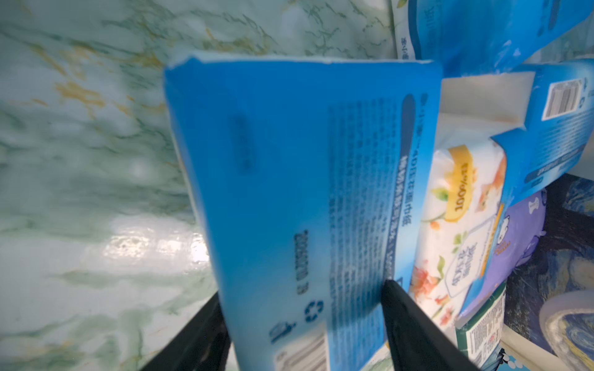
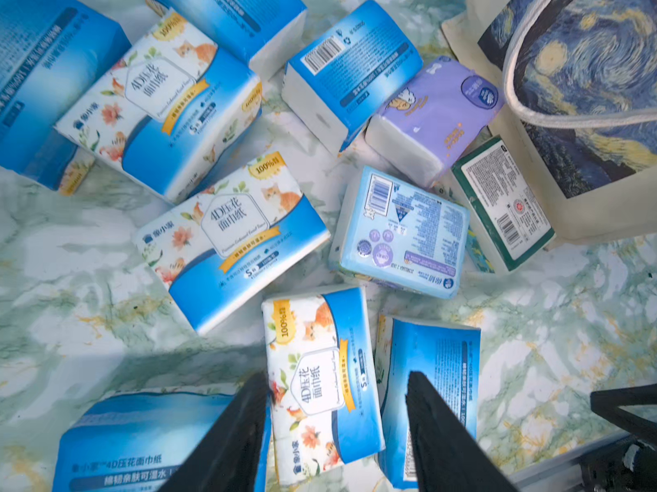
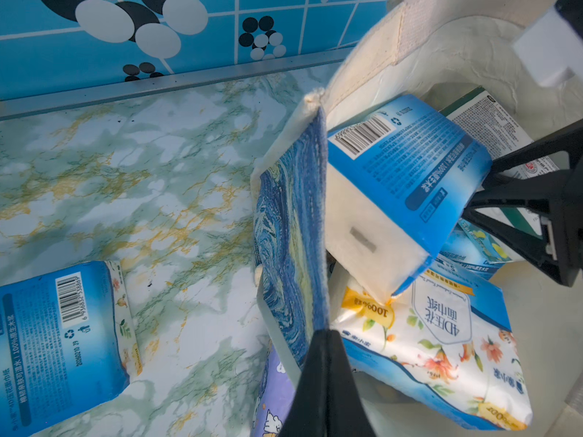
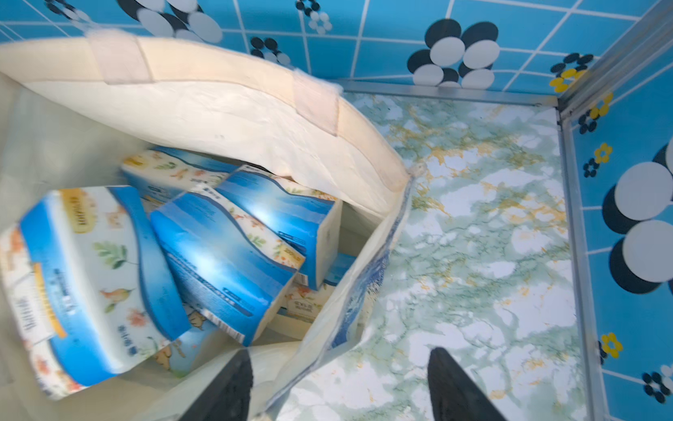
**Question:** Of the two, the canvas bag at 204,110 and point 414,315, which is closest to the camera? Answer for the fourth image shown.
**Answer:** canvas bag at 204,110

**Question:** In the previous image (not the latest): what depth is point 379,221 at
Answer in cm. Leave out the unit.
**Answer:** 13.3

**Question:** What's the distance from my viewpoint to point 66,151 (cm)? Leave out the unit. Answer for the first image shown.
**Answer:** 8.3

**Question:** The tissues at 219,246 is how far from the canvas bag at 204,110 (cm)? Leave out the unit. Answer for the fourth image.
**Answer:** 10.5

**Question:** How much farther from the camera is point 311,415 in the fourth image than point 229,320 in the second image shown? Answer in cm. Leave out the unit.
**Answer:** 9.6

